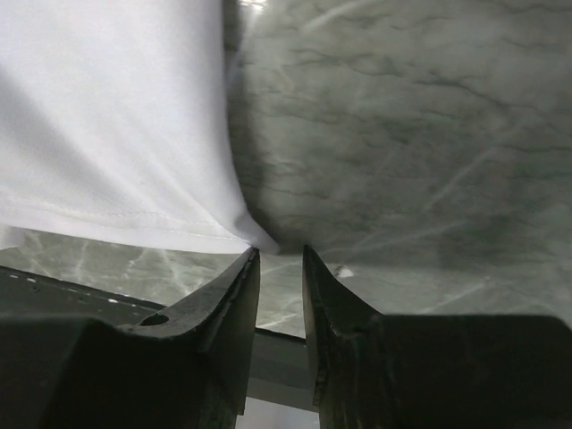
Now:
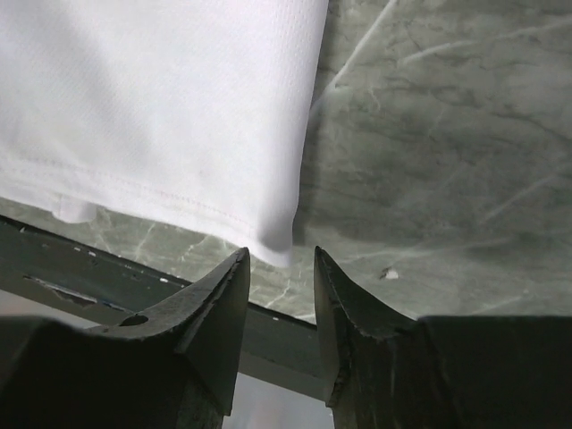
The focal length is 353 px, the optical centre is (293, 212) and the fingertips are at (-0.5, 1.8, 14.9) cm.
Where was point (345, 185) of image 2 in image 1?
[274, 179]
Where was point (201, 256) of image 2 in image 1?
[144, 271]
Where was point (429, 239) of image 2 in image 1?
[377, 230]
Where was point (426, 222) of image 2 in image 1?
[370, 212]
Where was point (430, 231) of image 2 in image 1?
[376, 222]
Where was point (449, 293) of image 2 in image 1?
[409, 287]
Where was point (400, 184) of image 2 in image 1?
[334, 173]
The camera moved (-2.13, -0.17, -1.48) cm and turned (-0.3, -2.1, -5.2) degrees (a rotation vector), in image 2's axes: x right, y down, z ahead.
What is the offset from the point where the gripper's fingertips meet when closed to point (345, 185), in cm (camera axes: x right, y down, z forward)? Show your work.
Same point in image 1: (274, 179)
Lens distortion: small
Corrected for the turn = (274, 179) rotated by (0.3, 2.1, 5.2) degrees = (290, 176)
Shift in x = 290 - 345 = -55 px
Pixels from centre = 290 - 293 = -3 px
Depth = (focal length * move right - pixels from centre * move ahead) / shift = (353 * (-2.13) - (-3) * (-1.48)) / (-55) = (-751.89 - 4.44) / (-55) = -756.33 / (-55) = 13.8 cm
Right of the camera = (x - centre x) * depth / focal length = (345 - 293) * 13.8 / 353 = 2.0 cm
Down from the camera = (y - centre y) * depth / focal length = (185 - 212) * 13.8 / 353 = -1.1 cm
Offset = (right, down, depth) - fingertips = (2.0, -1.1, 13.8) - (-0.5, 1.8, 14.9) = (2.5, -2.9, -1.1) cm
Would the fingertips close on that exact spot? no
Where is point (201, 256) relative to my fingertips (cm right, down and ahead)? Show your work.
Same point in image 1: (144, 271)
Lens distortion: small
Corrected for the turn = (144, 271) rotated by (0.3, 2.1, 5.2) degrees = (155, 255)
Shift in x = 155 - 201 = -46 px
Pixels from centre = 155 - 293 = -138 px
Depth = (focal length * move right - pixels from centre * move ahead) / shift = (353 * (-2.13) - (-138) * (-1.48)) / (-46) = (-751.89 - 204.24) / (-46) = -956.13 / (-46) = 20.8 cm
Right of the camera = (x - centre x) * depth / focal length = (201 - 293) * 20.8 / 353 = -5.4 cm
Down from the camera = (y - centre y) * depth / focal length = (256 - 212) * 20.8 / 353 = 2.6 cm
Offset = (right, down, depth) - fingertips = (-5.4, 2.6, 20.8) - (-0.5, 1.8, 14.9) = (-4.9, 0.8, 5.9) cm
Would the fingertips close on that exact spot? no
